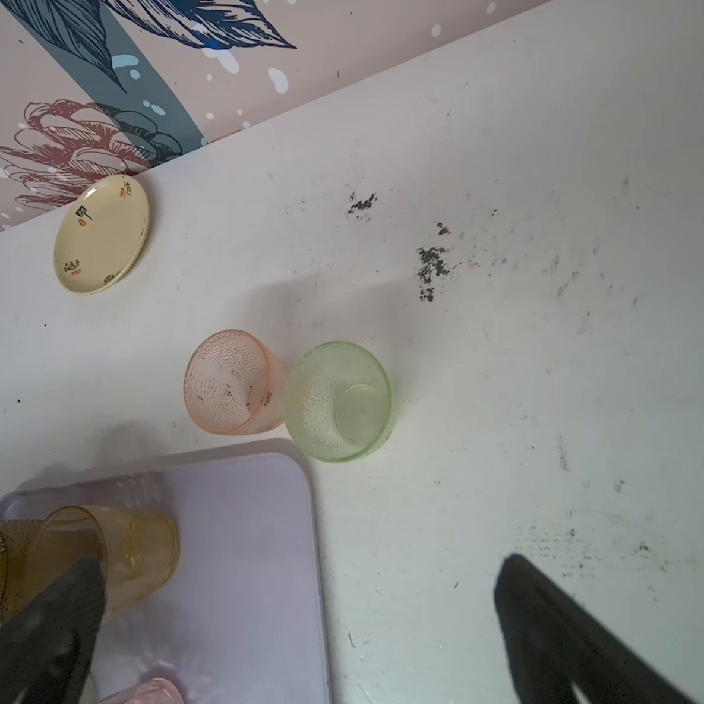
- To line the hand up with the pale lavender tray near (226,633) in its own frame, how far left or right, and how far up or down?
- Left 0.061 m; down 0.248 m.
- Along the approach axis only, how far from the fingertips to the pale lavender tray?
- 0.130 m.
